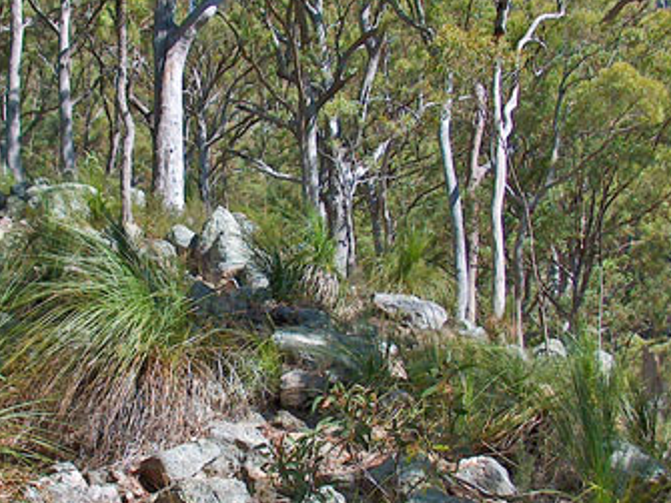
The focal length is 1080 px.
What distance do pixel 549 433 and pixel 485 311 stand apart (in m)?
11.3

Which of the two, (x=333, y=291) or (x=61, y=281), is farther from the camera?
(x=333, y=291)

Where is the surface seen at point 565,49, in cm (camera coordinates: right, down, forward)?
(416, -368, 2036)

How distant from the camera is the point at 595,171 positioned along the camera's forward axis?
23.9 metres

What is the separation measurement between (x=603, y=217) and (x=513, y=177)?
3.55 meters

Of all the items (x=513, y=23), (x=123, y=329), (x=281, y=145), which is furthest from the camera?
(x=281, y=145)

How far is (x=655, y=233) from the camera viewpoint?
26.1 metres

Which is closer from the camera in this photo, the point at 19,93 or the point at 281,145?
the point at 19,93

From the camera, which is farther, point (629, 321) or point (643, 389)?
point (629, 321)

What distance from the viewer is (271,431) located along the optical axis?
262 inches

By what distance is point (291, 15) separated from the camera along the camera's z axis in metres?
21.3

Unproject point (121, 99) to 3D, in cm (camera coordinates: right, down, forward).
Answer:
(-393, -279, 1955)

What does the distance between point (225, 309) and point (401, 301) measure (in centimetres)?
240

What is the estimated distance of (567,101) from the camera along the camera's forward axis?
73.1ft

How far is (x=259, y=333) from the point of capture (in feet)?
23.9

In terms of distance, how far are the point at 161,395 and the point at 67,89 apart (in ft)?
58.3

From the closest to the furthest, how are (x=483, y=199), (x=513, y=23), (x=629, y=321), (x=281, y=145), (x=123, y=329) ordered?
(x=123, y=329) → (x=513, y=23) → (x=483, y=199) → (x=629, y=321) → (x=281, y=145)

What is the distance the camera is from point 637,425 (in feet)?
21.1

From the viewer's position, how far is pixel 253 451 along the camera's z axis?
609cm

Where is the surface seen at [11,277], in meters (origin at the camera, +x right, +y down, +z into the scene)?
(-2.08, 0.17, 6.75)

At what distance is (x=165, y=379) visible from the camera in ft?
20.6

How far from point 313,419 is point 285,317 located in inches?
72.9

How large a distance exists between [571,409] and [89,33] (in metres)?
23.7
